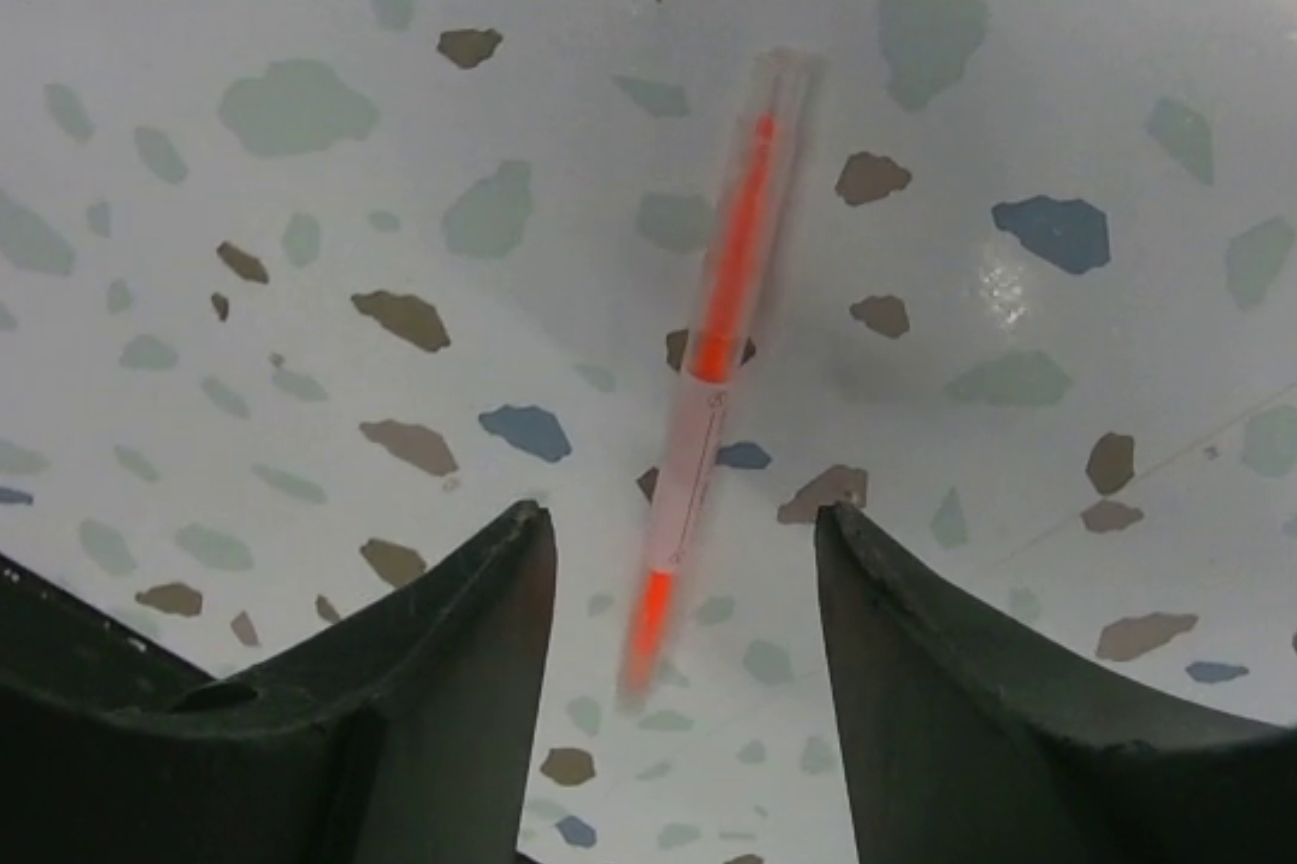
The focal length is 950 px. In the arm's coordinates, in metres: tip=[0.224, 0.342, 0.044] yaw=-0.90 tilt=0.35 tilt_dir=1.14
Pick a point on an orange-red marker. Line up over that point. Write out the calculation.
Orange-red marker: pixel (780, 78)
Where the gripper would land: (712, 409)
Offset right in the picture ≈ 0.010 m
Offset up in the picture ≈ 0.061 m
Picture right, in the arm's axes = (cos(yaw), sin(yaw)) = (cos(-0.90), sin(-0.90)) = (0.622, -0.783)
Picture up, in the arm's axes = (-sin(yaw), cos(yaw)) = (0.783, 0.622)
Move = offset right × picture right + offset up × picture up = 0.010 × (0.622, -0.783) + 0.061 × (0.783, 0.622) = (0.054, 0.030) m
Goal = tip + move = (0.224, 0.342) + (0.054, 0.030) = (0.278, 0.372) m
Distance to move = √(0.054² + 0.030²) = 0.062 m
Already lined up (within 0.02 m)? 0.062 ≥ 0.02, so no
